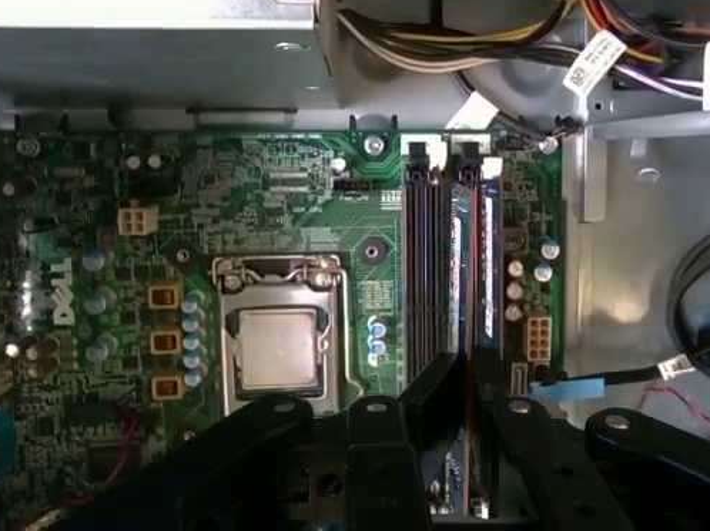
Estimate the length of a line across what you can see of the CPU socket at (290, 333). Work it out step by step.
Real size: about 4.7 cm
Opposite edges: (221, 334), (339, 333)
Size in pixels = sqrt((339 - 221)^2 + (334 - 333)^2) = 118 px
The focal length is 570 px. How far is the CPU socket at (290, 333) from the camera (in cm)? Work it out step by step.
Depth = focal length * real size / size in pixels = 570 * 4.7 / 118 = 22.7 cm
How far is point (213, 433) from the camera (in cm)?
9.9
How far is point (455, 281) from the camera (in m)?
0.168
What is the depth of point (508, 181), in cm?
23.7
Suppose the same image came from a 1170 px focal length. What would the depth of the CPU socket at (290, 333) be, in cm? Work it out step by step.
Depth = focal length * real size / size in pixels = 1170 * 4.7 / 118 = 46.6 cm
